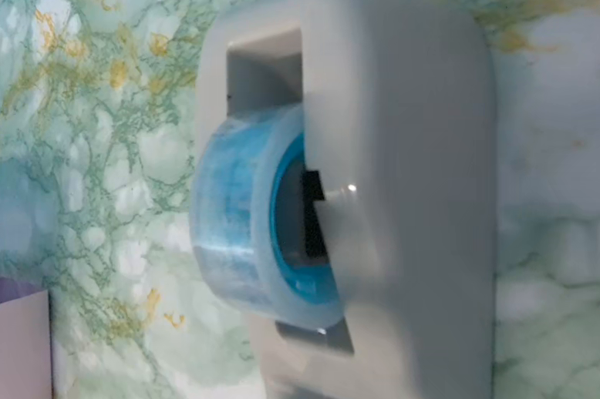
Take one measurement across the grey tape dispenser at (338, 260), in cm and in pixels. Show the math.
Physical size ~ 6.8 cm
Opposite edges: (196, 257), (492, 264)
Size in the image = sqrt((492 - 196)**2 + (264 - 257)**2) = 296 px
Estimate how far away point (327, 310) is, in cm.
10.7
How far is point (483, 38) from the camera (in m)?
0.124
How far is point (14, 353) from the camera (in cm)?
27.1
